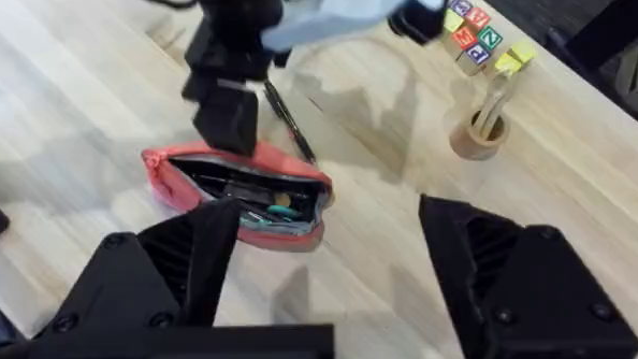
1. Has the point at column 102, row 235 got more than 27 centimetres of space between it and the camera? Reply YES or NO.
YES
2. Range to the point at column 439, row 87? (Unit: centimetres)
56.9 centimetres
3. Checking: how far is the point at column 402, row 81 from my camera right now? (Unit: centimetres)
57.0 centimetres
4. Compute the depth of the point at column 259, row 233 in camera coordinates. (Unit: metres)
0.456 metres
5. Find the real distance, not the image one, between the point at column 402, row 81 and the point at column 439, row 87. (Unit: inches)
2.2 inches
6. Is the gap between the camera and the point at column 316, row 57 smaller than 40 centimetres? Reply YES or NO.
NO
